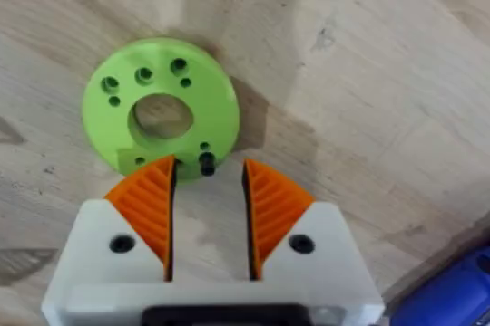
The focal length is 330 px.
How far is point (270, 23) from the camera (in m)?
0.178
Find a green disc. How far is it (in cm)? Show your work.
Location: (160, 66)
Opposite edges: (84, 101), (238, 113)
Span in the image = √((238 - 84)² + (113 - 101)²) = 154 px
Real span ≈ 8.4 cm
Depth = focal length × real span / span in the image = 330 × 8.4 / 154 = 18.0 cm
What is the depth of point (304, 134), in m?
0.214
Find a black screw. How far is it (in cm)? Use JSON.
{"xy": [122, 244], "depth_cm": 12.1}
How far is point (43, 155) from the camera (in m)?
0.217
